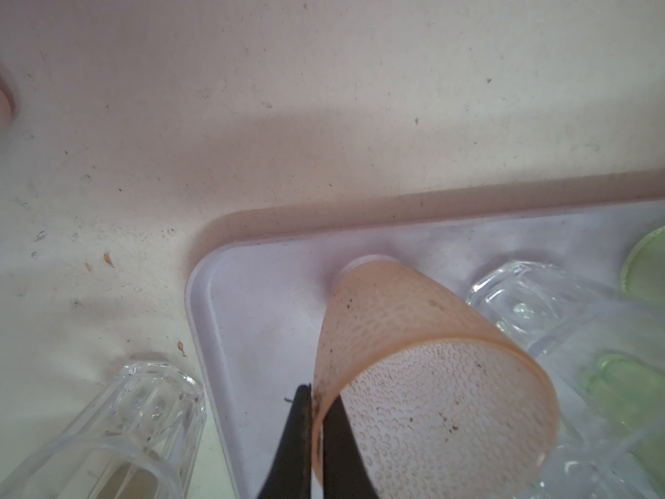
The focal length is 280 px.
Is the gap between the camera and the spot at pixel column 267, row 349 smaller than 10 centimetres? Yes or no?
No

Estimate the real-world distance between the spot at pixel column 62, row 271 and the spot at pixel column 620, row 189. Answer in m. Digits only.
0.298

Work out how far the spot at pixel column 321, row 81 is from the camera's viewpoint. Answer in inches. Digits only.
4.9

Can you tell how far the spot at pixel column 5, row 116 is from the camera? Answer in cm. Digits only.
11.0

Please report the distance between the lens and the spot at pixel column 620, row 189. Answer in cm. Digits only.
15.3

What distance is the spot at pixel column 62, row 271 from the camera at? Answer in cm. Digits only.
14.2

